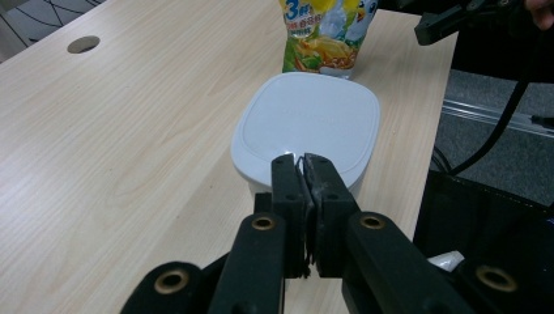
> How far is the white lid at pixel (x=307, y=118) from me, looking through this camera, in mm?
The depth is 160 millimeters.
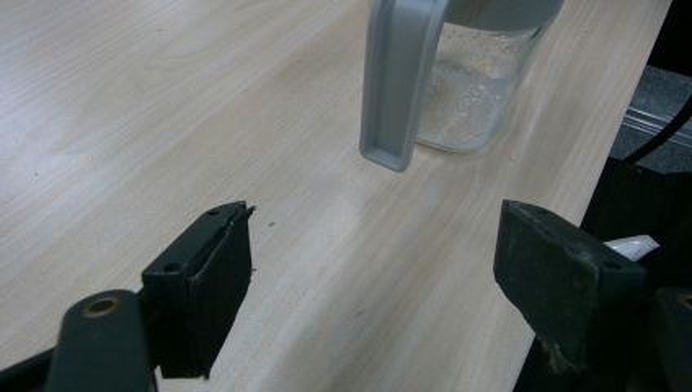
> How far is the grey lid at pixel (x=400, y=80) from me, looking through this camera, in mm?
The depth is 121 millimeters.
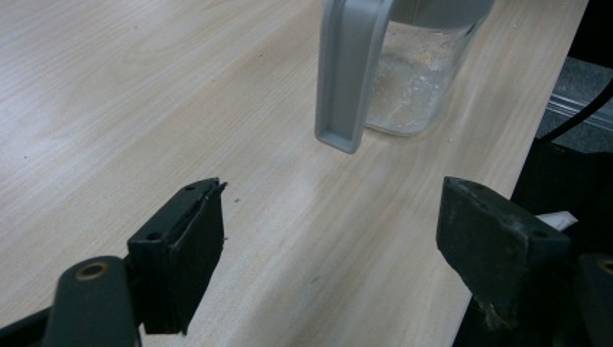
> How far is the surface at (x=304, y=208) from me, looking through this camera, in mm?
The depth is 160 millimeters.
